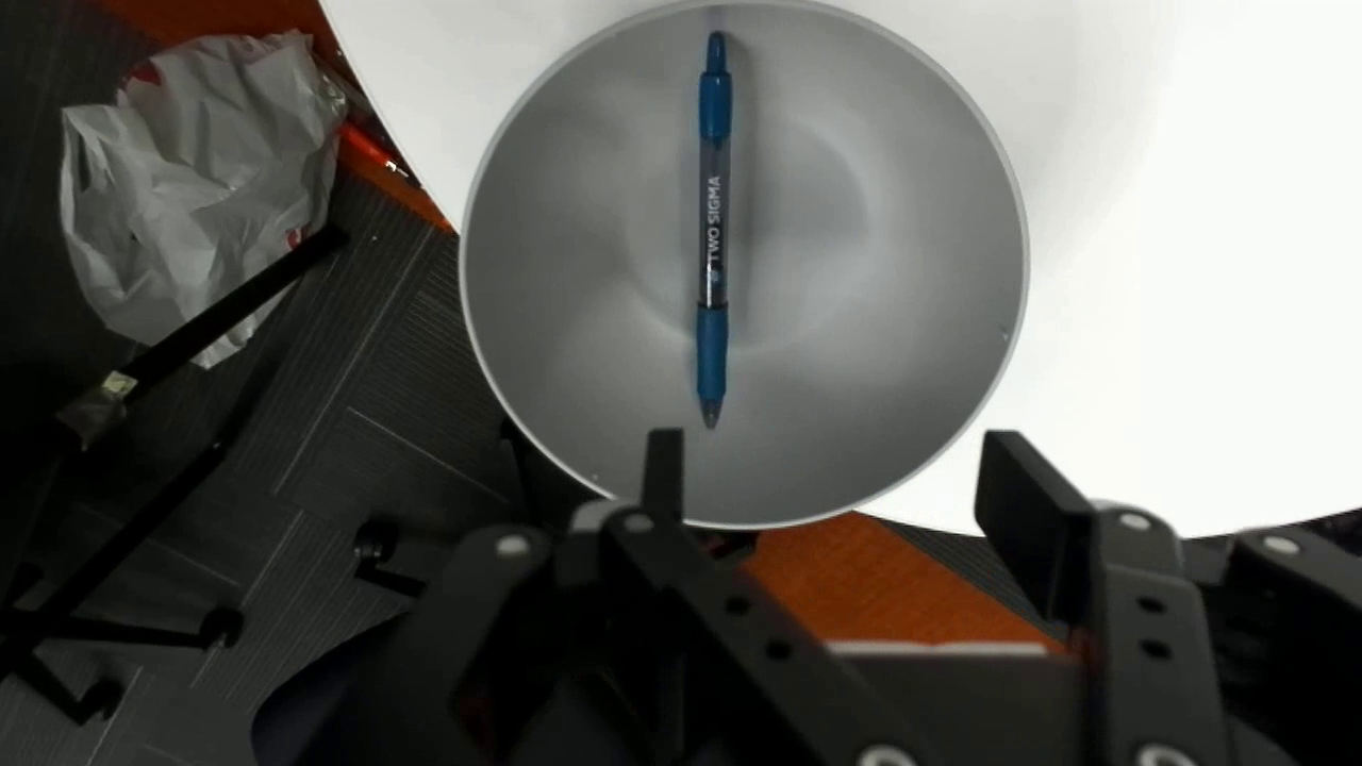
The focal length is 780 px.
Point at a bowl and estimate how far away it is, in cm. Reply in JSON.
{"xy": [942, 265], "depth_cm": 26.2}
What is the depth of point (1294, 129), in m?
0.272
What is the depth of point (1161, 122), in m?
0.274
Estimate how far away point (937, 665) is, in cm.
9.3
